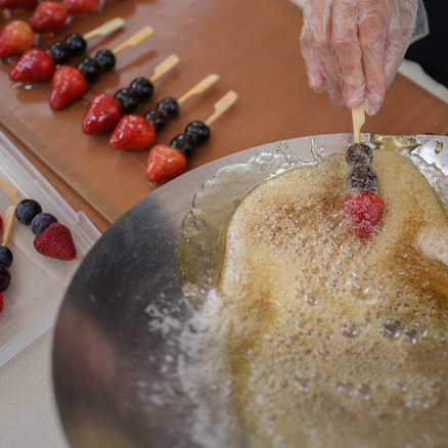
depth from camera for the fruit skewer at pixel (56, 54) ~0.647 m
